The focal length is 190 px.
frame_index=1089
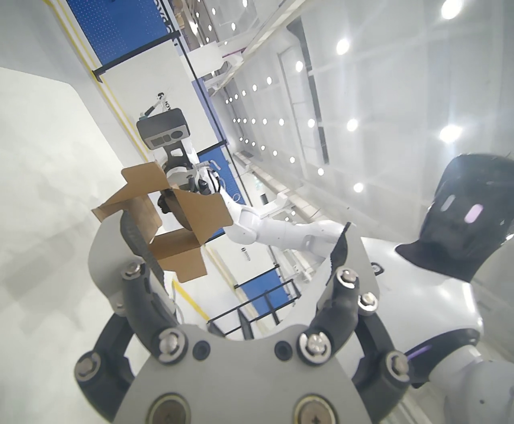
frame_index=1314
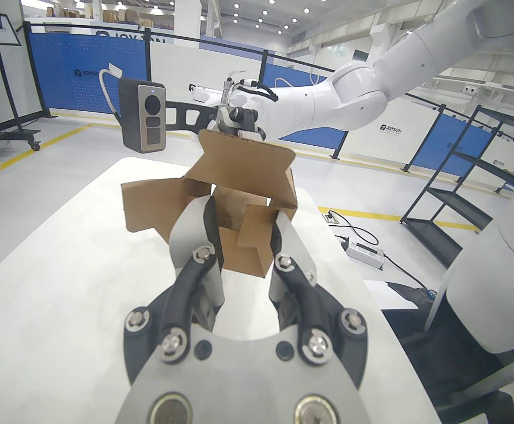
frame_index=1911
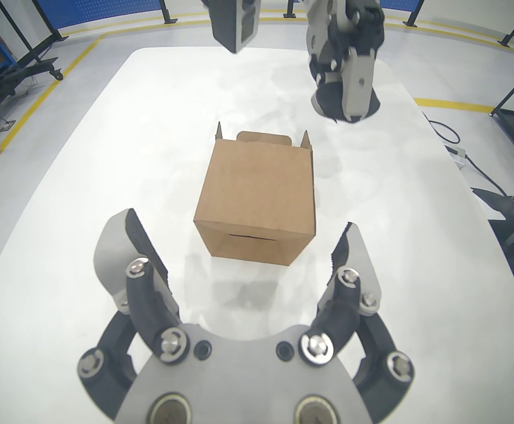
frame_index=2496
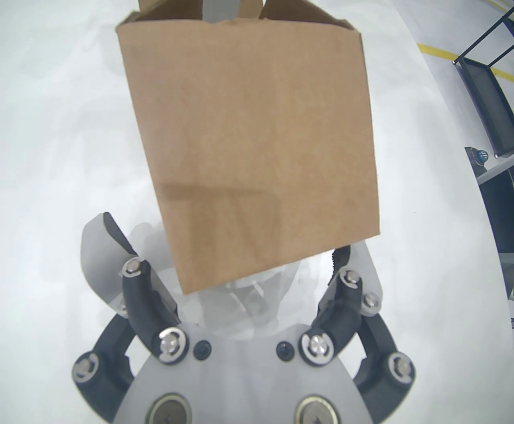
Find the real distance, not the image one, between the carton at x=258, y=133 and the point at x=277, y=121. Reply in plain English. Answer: Best guess: 0.7cm.
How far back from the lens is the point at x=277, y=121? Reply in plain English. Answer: The depth is 6.0cm.
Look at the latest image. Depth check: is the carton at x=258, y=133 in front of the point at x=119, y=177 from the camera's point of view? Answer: yes
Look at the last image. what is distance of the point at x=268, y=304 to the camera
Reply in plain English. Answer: It's 12.7cm away.
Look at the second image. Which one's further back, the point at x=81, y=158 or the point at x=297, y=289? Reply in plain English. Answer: I'd go with the point at x=81, y=158.
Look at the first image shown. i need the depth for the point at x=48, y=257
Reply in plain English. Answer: Close to 24.9cm.
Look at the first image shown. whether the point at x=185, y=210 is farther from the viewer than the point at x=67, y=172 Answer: no
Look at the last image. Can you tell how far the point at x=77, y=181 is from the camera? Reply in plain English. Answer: 12.4cm or so.
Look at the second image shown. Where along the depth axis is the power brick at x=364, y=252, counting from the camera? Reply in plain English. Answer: The camera is 126.9cm from the power brick at x=364, y=252.
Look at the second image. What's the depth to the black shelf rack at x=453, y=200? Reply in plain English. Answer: Looks like 144.4cm.
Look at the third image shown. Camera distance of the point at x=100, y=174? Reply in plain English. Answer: It's about 24.9cm away.
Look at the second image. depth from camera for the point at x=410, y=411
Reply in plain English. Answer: Estimated at 20.2cm.
